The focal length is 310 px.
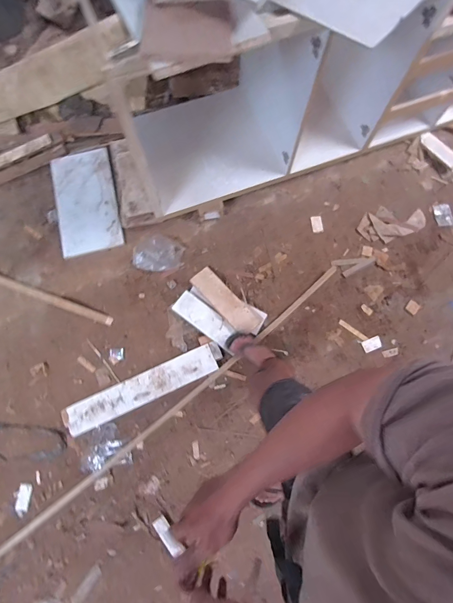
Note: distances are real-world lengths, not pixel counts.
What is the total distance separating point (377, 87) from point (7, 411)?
6.782 feet

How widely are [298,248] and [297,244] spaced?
0.02 m

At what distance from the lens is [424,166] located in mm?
1601

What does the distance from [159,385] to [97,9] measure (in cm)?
180.0

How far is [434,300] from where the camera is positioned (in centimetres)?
143.1

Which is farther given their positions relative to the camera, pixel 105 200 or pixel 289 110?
pixel 105 200

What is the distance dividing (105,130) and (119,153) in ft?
0.61

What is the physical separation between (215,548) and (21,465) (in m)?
1.27

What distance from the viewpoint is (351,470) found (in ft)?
1.23

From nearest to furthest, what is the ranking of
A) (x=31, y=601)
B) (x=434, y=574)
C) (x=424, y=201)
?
(x=434, y=574) → (x=31, y=601) → (x=424, y=201)

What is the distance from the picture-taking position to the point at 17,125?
1620 millimetres

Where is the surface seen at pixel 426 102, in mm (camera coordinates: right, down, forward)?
(915, -910, 1429)

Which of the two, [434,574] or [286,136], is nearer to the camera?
[434,574]

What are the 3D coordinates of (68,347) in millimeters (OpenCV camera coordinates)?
(-723, 213, 1428)

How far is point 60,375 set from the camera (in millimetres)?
1400

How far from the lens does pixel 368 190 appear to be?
1591 mm

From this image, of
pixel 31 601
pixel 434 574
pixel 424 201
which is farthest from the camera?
pixel 424 201

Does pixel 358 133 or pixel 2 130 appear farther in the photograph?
pixel 2 130

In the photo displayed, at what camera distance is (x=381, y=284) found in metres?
1.46

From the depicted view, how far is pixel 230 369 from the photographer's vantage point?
1371mm

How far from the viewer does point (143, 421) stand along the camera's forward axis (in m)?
1.35

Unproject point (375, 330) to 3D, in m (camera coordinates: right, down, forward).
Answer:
(0.671, 0.132, 1.404)

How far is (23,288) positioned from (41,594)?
123.6cm
